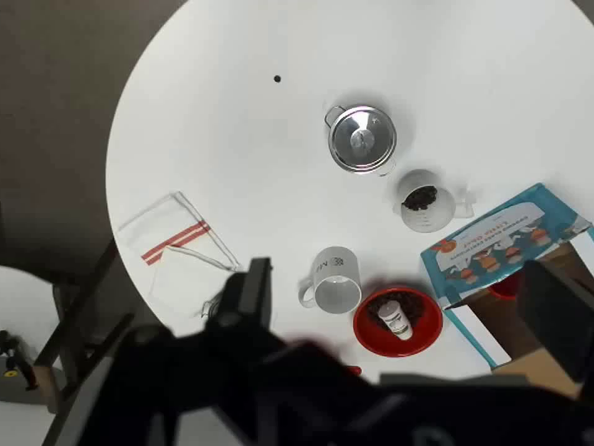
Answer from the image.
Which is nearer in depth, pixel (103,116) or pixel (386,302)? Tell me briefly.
Looking at pixel (103,116) and pixel (386,302), the camera sits closer to pixel (386,302).
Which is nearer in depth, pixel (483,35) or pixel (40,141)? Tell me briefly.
Looking at pixel (483,35) and pixel (40,141), the camera sits closer to pixel (483,35).
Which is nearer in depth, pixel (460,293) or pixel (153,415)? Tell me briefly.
Looking at pixel (460,293) and pixel (153,415), the camera sits closer to pixel (153,415).
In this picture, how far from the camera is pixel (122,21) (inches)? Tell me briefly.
The distance from the camera to pixel (122,21) is 56.8 inches.
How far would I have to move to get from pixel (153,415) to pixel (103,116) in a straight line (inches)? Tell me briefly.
Pixel (153,415) and pixel (103,116) are 66.7 inches apart.
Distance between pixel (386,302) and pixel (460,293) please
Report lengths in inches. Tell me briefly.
In the real scene, pixel (386,302) and pixel (460,293) are separated by 7.5 inches, point to point.
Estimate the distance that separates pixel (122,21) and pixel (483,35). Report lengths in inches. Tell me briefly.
The vector from pixel (122,21) to pixel (483,35) has a length of 46.8 inches.
